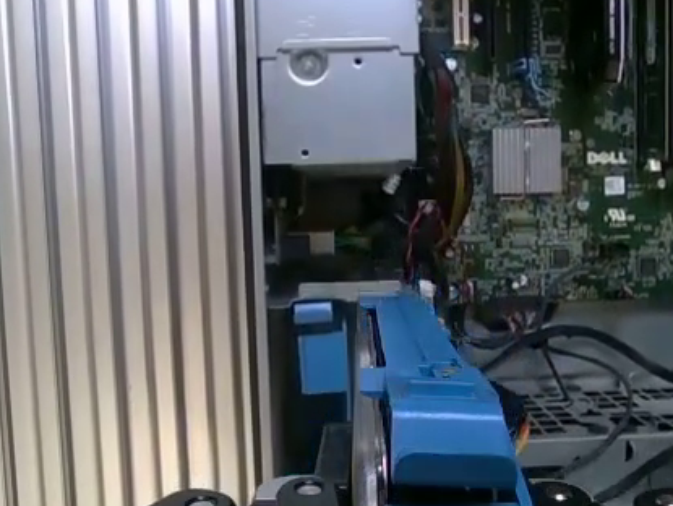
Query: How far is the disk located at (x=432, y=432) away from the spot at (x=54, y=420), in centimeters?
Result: about 39.6 centimeters
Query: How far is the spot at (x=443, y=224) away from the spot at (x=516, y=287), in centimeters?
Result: about 9.0 centimeters
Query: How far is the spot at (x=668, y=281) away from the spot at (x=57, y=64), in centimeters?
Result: about 42.4 centimeters
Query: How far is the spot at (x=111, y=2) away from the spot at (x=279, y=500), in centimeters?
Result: about 39.4 centimeters
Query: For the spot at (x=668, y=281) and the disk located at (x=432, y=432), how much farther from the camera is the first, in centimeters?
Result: about 30.7 centimeters
